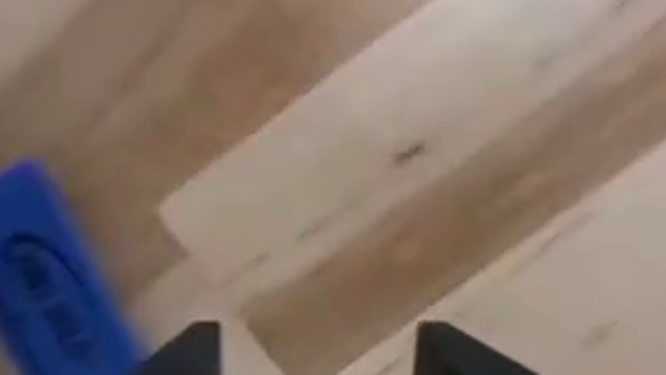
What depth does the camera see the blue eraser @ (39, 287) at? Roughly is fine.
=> about 129 mm
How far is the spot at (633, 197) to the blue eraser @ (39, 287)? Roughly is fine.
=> about 108 mm
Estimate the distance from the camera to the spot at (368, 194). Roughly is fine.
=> about 138 mm
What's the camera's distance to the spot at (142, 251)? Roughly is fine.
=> about 133 mm
